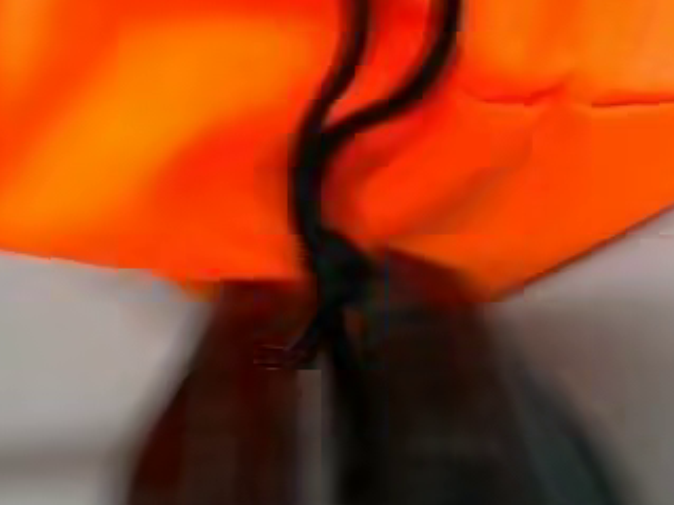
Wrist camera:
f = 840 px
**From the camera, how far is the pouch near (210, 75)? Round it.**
About 8 centimetres from the camera.

